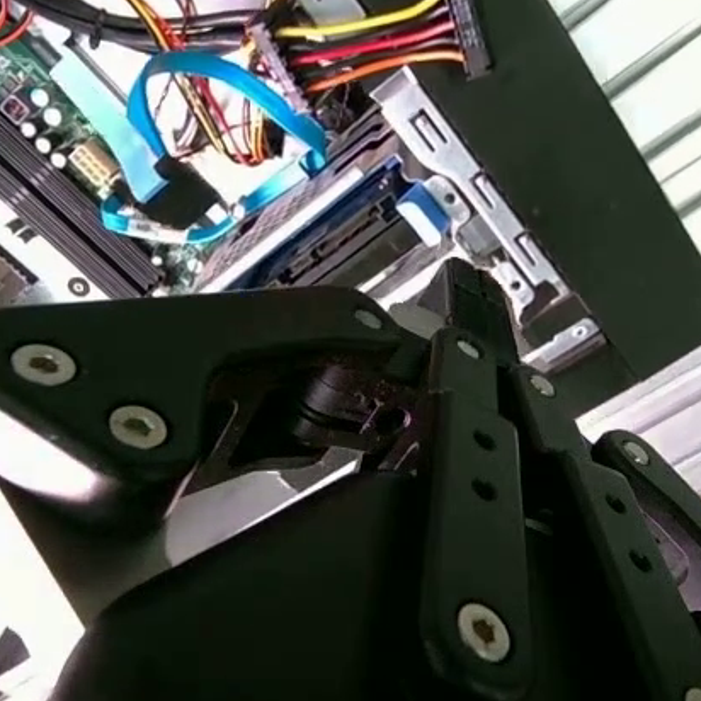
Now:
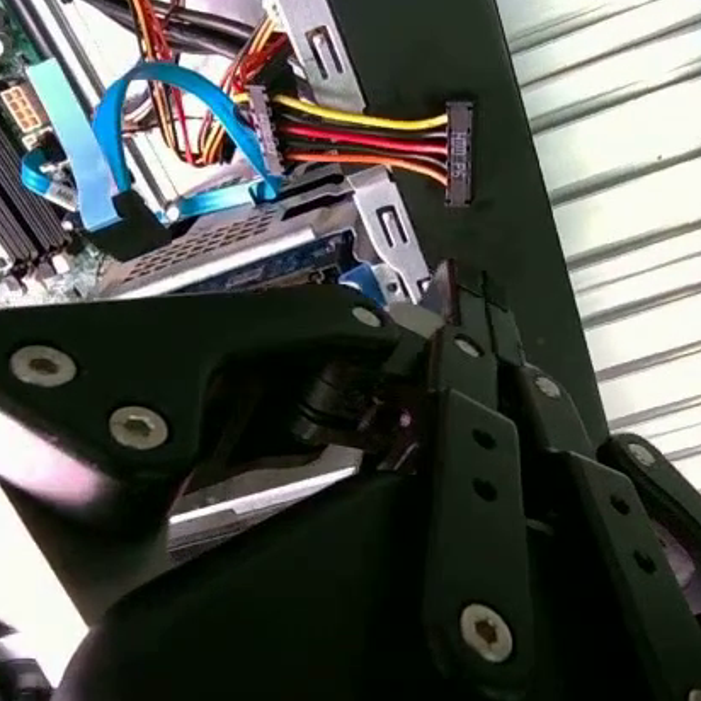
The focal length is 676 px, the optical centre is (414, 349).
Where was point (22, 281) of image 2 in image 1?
hidden
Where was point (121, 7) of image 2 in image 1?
[141, 35]
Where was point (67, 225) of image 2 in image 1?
[157, 260]
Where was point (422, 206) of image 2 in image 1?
[449, 95]
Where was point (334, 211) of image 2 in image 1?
[379, 150]
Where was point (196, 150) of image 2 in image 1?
[246, 151]
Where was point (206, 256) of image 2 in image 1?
[270, 231]
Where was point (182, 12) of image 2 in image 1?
[195, 20]
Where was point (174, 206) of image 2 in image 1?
[238, 206]
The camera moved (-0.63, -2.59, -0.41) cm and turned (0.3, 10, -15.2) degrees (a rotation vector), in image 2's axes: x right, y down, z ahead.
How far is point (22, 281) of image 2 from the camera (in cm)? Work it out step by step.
Match in image 1: hidden, so can't triangulate
Depth by eye ≈ 34.8 cm
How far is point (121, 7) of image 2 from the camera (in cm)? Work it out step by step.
Match in image 1: (141, 35)
Lens distortion: small
Without the rotation = (141, 35) rotated by (-0.3, -10, 15.2) degrees = (97, -67)
Shift in y = -67 - 7 = -74 px
Pixels from centre = -67 - 349 = -416 px
Depth = (focal length · move down - pixels from centre · move ahead) / shift = (676 · (-2.59) - (-416) · (-0.41)) / (-74) = (-1750.84 - 170.56) / (-74) = -1921.4 / (-74) = 26.0 cm
